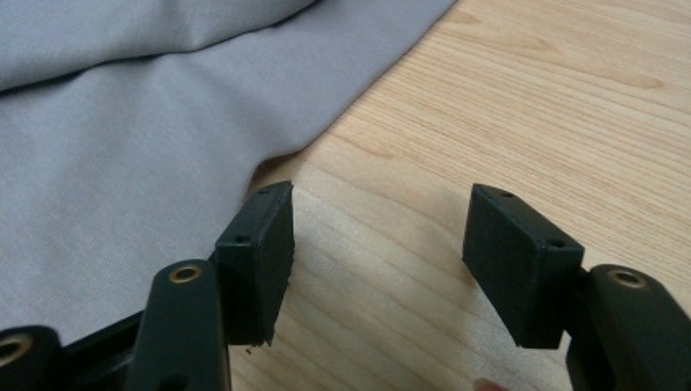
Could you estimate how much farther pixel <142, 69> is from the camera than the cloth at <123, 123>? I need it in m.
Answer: 0.029 m
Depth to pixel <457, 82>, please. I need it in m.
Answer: 0.148 m
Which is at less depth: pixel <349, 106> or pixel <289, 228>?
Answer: Pixel <289, 228>
